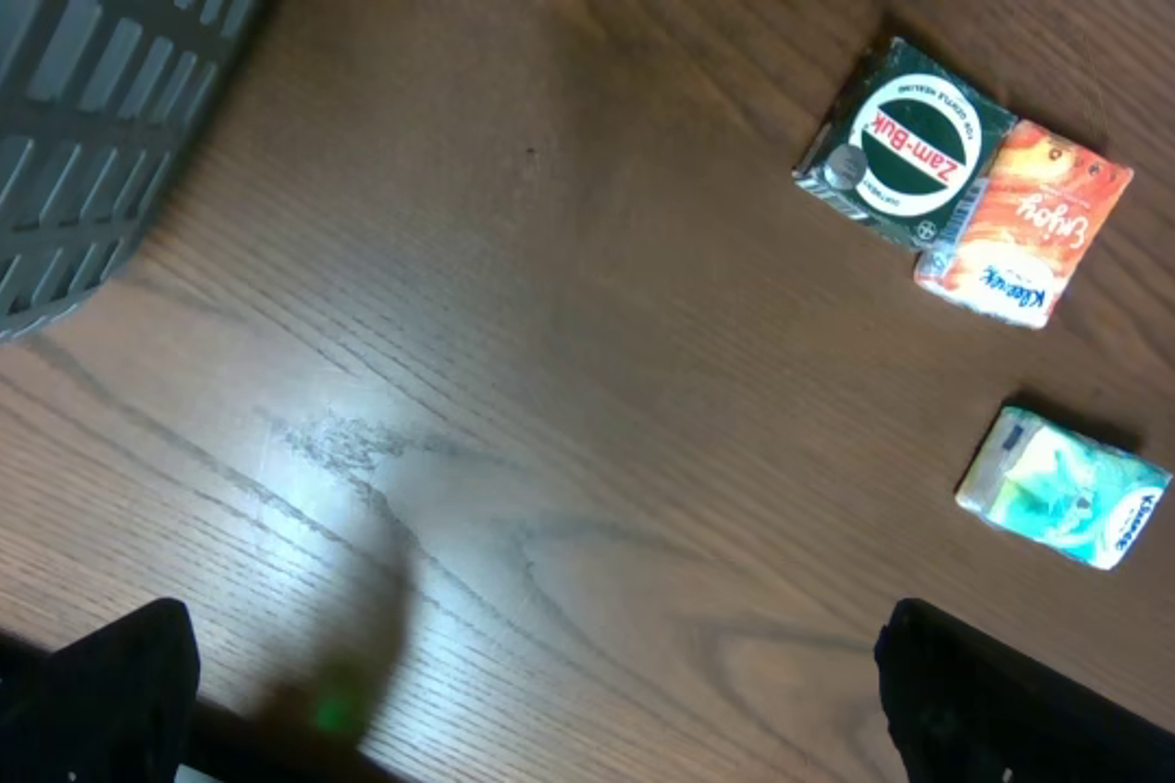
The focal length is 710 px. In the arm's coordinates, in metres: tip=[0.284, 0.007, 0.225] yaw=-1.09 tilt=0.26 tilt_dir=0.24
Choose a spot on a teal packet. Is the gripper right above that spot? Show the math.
Teal packet: pixel (1056, 488)
Where the gripper would land: (498, 362)
Error right in the image ≈ 0.253 m
Error up in the image ≈ -0.052 m
Image right, in the arm's axes = (cos(yaw), sin(yaw)) = (cos(-1.09), sin(-1.09)) = (0.462, -0.887)
Image up, in the arm's axes = (-sin(yaw), cos(yaw)) = (0.887, 0.462)
Move = error right * image right + error up * image up = 0.253 * (0.462, -0.887) + (-0.052) * (0.887, 0.462) = (0.071, -0.248) m
Goal = tip + move = (0.284, 0.007) + (0.071, -0.248) = (0.355, -0.241) m
Length of the move = sqrt(0.071^2 + (-0.248)^2) = 0.258 m
Lined up (within 0.02 m)? 0.258 >= 0.02, so no
